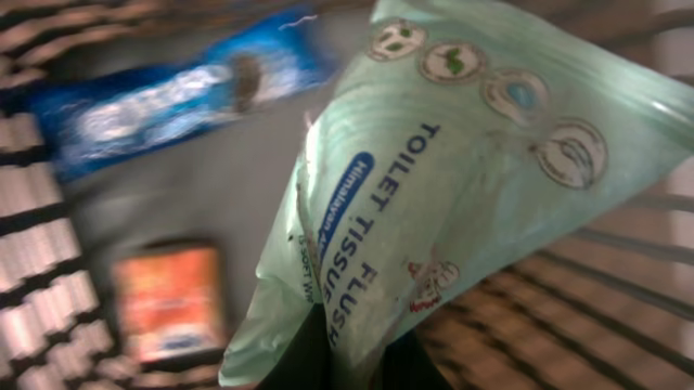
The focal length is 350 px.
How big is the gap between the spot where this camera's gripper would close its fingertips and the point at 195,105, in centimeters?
19.7

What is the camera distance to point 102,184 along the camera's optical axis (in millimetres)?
244

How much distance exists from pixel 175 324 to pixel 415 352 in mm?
233

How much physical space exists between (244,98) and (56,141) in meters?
0.120

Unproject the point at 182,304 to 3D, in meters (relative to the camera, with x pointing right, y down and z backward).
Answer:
(-0.118, 0.077, -0.246)

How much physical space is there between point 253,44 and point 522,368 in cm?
27.6

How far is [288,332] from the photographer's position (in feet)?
0.342

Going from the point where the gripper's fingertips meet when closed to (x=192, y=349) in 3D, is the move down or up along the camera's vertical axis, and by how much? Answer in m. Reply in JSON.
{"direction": "down", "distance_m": 0.077}

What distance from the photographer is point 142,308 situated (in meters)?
0.240

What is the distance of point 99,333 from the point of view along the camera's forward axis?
0.242 meters

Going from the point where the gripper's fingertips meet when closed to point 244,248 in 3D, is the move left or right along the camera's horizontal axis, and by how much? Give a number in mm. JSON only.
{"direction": "left", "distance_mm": 81}

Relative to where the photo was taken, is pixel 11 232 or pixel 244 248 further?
pixel 244 248

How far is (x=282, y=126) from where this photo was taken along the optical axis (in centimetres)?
27.1

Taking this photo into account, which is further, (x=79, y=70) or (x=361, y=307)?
(x=79, y=70)

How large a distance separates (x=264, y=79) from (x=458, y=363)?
233 millimetres

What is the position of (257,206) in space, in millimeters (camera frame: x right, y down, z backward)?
(-72, 8, -274)

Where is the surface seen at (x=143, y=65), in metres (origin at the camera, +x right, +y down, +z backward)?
(-0.138, -0.087, -0.233)

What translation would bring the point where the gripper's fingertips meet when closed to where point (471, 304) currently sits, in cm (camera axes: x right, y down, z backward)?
(9.5, 5.1, -17.7)

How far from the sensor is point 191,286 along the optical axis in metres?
0.248

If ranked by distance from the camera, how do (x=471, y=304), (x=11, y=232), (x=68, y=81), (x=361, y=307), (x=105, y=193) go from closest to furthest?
(x=361, y=307)
(x=11, y=232)
(x=68, y=81)
(x=105, y=193)
(x=471, y=304)

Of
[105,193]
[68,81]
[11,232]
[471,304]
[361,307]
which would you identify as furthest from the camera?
[471,304]

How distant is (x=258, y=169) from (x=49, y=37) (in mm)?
147

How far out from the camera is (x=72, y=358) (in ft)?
0.712

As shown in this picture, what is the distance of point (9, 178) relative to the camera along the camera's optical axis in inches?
7.86

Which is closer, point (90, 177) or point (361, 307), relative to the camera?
point (361, 307)

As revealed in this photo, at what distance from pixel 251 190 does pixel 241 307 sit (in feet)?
0.306

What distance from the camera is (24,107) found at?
211 millimetres
